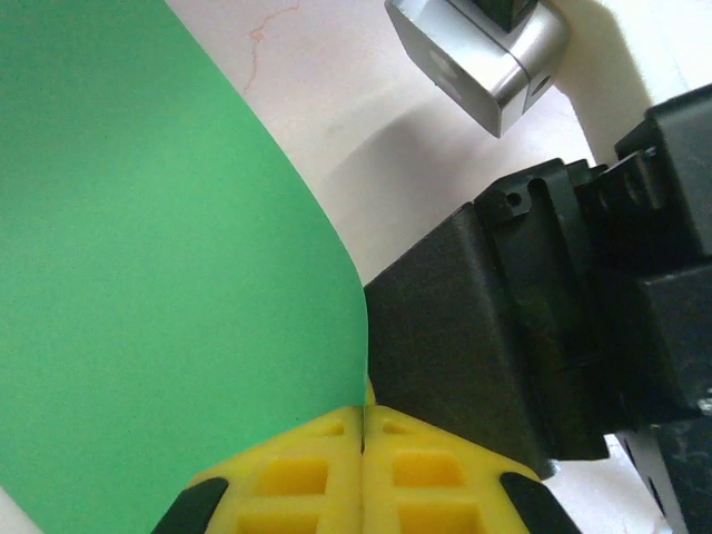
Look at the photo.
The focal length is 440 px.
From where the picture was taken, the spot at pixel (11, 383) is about 0.10 m away.
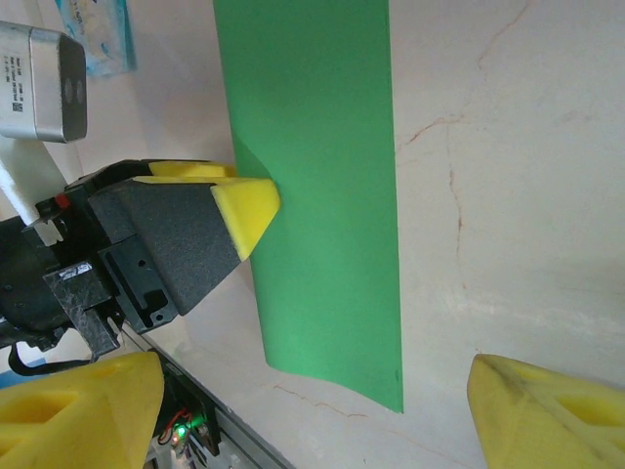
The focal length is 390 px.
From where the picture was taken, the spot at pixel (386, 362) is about 0.18 m away.
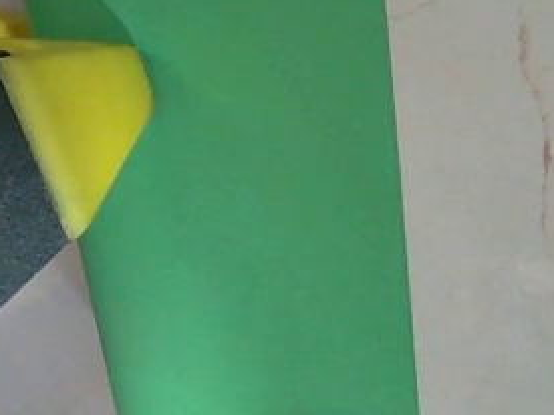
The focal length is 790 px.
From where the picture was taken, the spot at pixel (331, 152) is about 0.14 m away.
